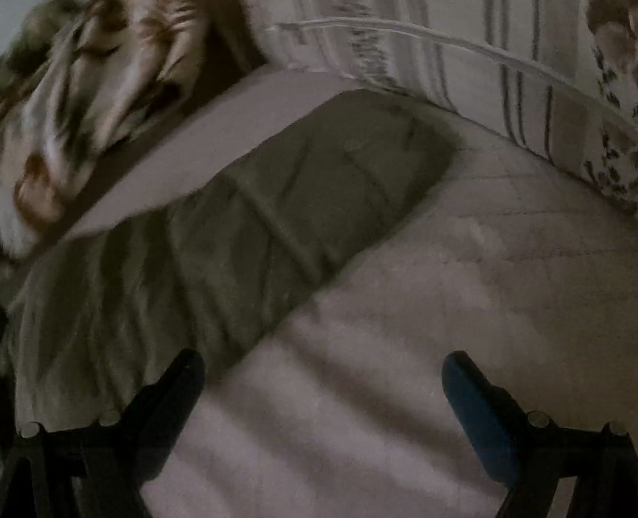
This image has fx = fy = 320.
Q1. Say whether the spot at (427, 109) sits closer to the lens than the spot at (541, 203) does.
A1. nope

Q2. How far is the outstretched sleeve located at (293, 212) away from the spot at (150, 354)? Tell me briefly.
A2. Looks like 0.138 metres.

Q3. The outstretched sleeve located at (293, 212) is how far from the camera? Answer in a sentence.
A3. The outstretched sleeve located at (293, 212) sits about 0.229 metres away.

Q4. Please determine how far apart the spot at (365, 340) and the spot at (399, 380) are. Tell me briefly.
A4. Roughly 0.031 metres in a straight line.

